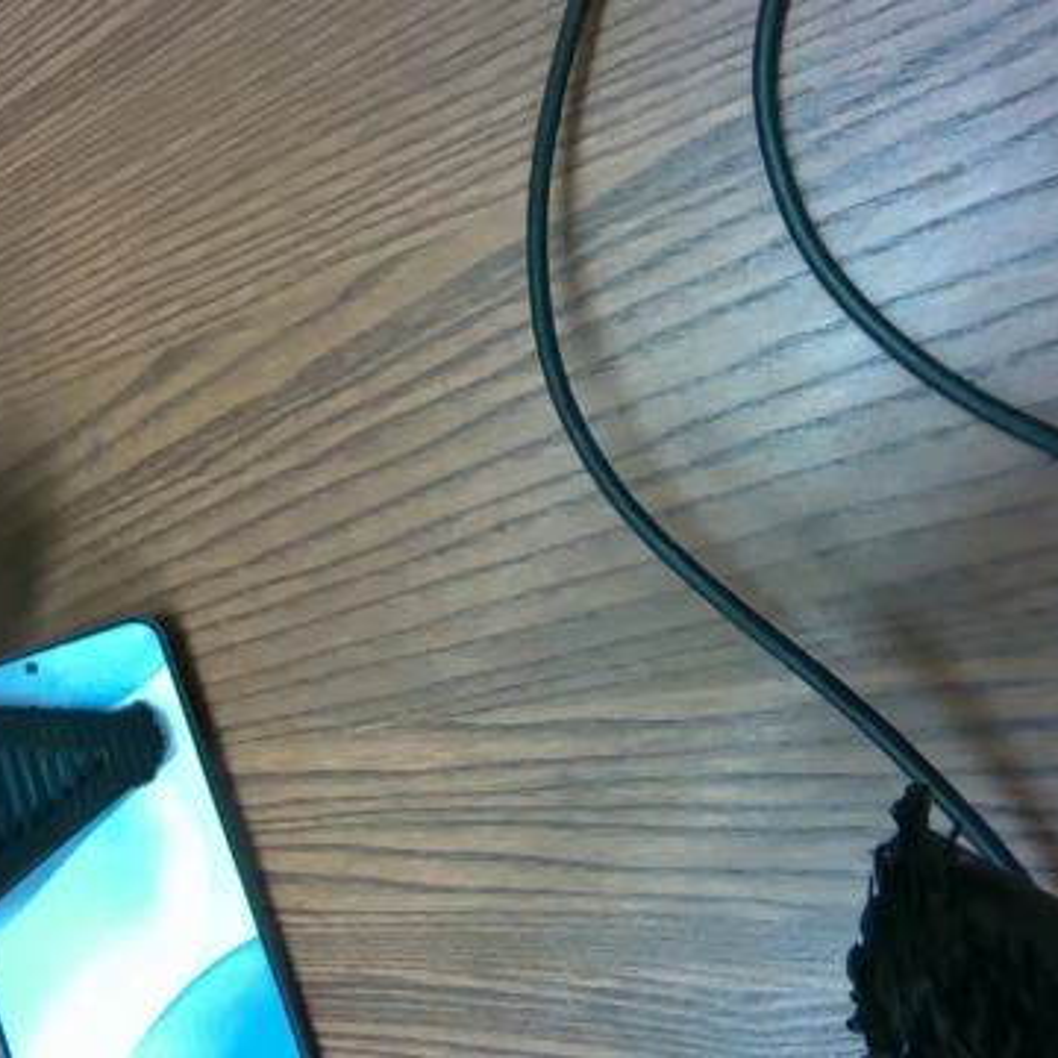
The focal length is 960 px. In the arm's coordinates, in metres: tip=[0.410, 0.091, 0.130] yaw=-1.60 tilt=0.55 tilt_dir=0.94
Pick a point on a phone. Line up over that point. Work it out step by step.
Phone: at (127, 956)
Going straight down, the gripper lands at: (695, 611)
Error right in the image: about -0.167 m
Error up in the image: about -0.127 m
Image right, in the arm's axes = (cos(yaw), sin(yaw)) = (cos(-1.60), sin(-1.60)) = (-0.029, -1.000)
Image up, in the arm's axes = (-sin(yaw), cos(yaw)) = (1.000, -0.029)
Move = error right * image right + error up * image up = -0.167 * (-0.029, -1.000) + (-0.127) * (1.000, -0.029) = (-0.122, 0.171) m
Goal = tip + move = (0.410, 0.091) + (-0.122, 0.171) = (0.288, 0.262) m
Length of the move = sqrt((-0.122)^2 + 0.171^2) = 0.210 m
Lined up to begin with (within 0.02 m)? 0.210 >= 0.02, so no
